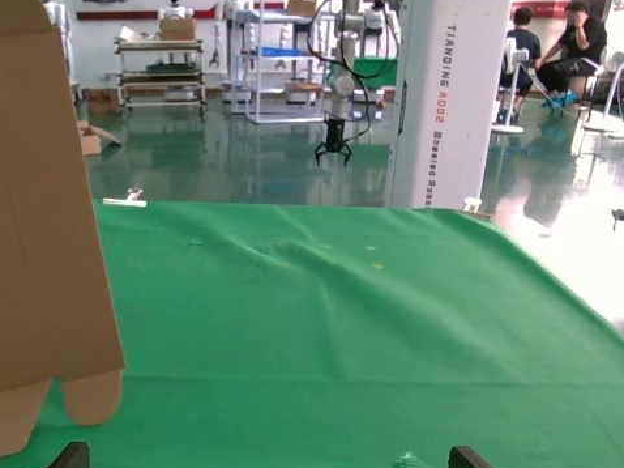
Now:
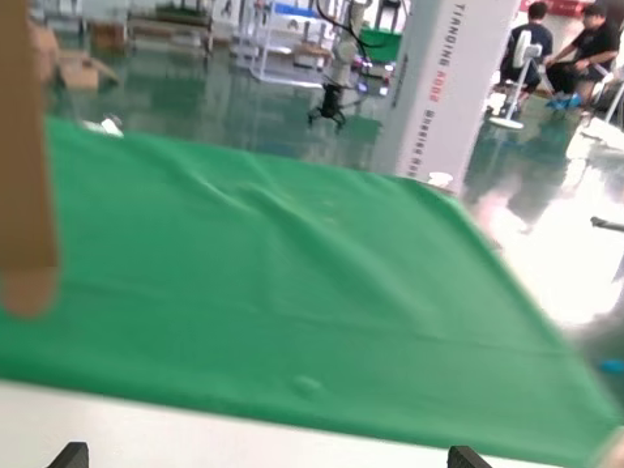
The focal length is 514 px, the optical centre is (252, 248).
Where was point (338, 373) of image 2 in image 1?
[435, 440]
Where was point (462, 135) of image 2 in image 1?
[474, 151]
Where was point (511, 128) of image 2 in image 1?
[511, 133]
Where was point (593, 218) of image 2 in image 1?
[616, 212]
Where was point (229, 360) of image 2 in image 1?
[316, 443]
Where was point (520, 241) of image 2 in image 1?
[544, 245]
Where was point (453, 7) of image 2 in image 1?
[445, 29]
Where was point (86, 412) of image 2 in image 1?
out of view
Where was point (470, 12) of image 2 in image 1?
[462, 31]
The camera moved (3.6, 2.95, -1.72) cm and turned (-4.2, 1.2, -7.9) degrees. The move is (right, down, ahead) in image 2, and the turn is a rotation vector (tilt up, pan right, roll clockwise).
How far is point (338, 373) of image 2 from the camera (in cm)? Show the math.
In image 1: (435, 440)
Lens distortion: small
Corrected for the turn = (435, 440) rotated by (4.2, -1.2, 7.9) degrees = (394, 419)
Parallax in x = 394 - 338 = 56 px
Pixels from centre = 394 - 252 = 142 px
Depth = (focal length * move right - pixels from centre * move ahead) / parallax = (514 * 3.6 - 142 * (-1.72)) / 56 = (1850.4 - (-244.24)) / 56 = 2094.64 / 56 = 37.4 cm
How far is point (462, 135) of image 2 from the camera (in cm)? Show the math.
In image 1: (474, 151)
Lens distortion: small
Corrected for the turn = (474, 151) rotated by (4.2, -1.2, 7.9) degrees = (478, 144)
Parallax in x = 478 - 462 = 16 px
Pixels from centre = 478 - 252 = 226 px
Depth = (focal length * move right - pixels from centre * move ahead) / parallax = (514 * 3.6 - 226 * (-1.72)) / 16 = (1850.4 - (-388.72)) / 16 = 2239.12 / 16 = 139.9 cm
